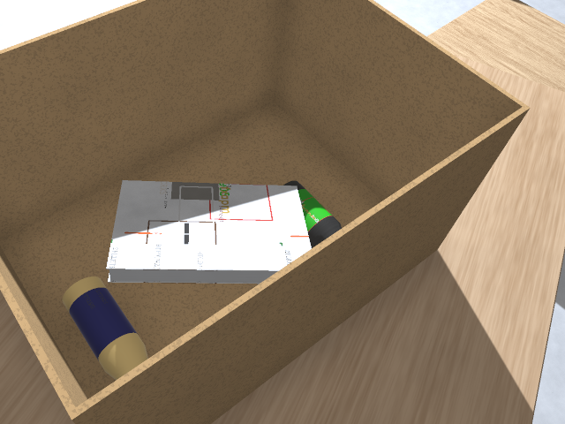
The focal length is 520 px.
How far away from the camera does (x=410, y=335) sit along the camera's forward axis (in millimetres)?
546

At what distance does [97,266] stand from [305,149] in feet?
0.973

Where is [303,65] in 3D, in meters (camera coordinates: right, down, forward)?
(0.025, -0.176, 0.631)

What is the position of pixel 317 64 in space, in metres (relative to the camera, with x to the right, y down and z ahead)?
(0.040, -0.172, 0.609)

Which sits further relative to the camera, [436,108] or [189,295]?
[189,295]

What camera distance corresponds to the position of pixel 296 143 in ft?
2.239

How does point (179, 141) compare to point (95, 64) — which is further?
point (179, 141)

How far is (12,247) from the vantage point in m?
0.554

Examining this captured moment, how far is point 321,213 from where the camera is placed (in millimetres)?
563

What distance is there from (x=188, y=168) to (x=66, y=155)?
0.501 feet

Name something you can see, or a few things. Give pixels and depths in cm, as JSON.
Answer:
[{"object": "book", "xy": [205, 232], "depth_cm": 48.4}, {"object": "bottle", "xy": [104, 327], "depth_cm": 47.0}]

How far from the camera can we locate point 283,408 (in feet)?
1.607

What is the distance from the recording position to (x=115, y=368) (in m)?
0.457

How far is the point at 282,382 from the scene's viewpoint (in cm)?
50.3

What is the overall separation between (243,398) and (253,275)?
12.3 cm

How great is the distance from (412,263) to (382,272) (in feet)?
0.269

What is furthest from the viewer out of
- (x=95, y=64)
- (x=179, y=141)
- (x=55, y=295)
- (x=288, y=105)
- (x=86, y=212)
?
(x=288, y=105)

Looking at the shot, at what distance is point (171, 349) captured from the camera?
287 mm
